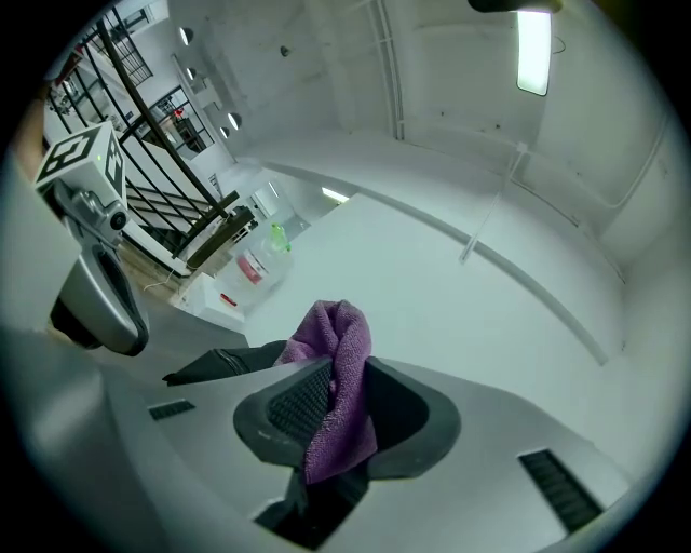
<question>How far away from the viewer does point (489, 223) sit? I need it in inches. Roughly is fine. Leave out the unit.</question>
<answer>33</answer>
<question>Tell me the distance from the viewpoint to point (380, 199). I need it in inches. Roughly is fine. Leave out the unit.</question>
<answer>49</answer>
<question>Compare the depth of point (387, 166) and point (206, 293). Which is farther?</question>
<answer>point (387, 166)</answer>
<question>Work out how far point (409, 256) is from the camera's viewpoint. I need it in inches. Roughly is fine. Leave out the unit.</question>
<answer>36</answer>
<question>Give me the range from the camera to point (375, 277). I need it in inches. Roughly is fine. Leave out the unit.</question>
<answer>35</answer>
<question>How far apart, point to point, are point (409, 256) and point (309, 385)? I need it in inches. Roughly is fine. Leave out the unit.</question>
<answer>37</answer>
